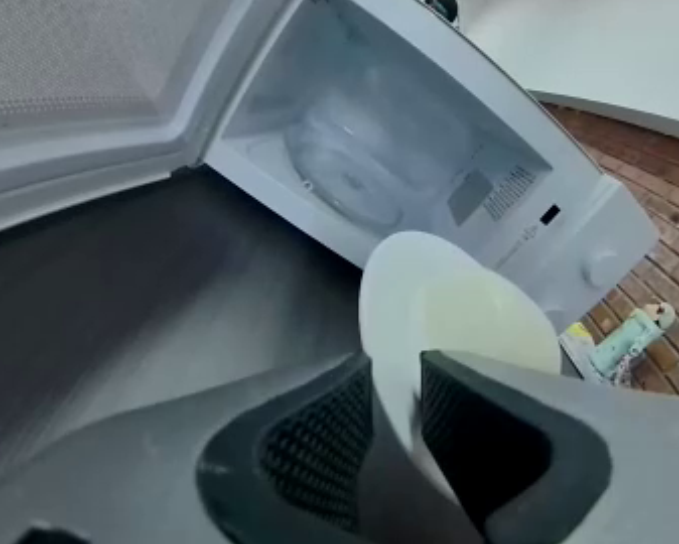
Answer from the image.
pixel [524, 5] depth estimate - 1803 millimeters
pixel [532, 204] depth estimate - 256 millimeters
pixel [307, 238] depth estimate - 330 millimeters
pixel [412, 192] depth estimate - 509 millimeters
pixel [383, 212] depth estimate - 399 millimeters
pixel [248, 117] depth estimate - 311 millimeters
